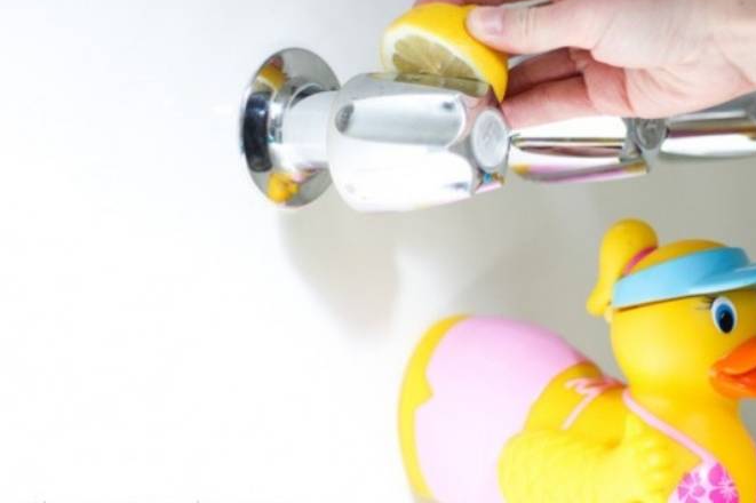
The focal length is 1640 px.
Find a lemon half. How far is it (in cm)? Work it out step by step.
Position in the image: (442, 47)
Edge pixels: (387, 29), (507, 70)
Size in the image = √((507 − 387)² + (70 − 29)²) = 127 px
Real size ≈ 5.4 cm
Depth = focal length × real size ÷ size in the image = 1640 × 5.4 ÷ 127 = 69.7 cm
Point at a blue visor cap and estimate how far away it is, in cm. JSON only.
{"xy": [705, 277], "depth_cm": 72.9}
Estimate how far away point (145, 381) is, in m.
0.703
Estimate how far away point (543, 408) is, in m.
0.756
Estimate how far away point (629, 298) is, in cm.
74.8
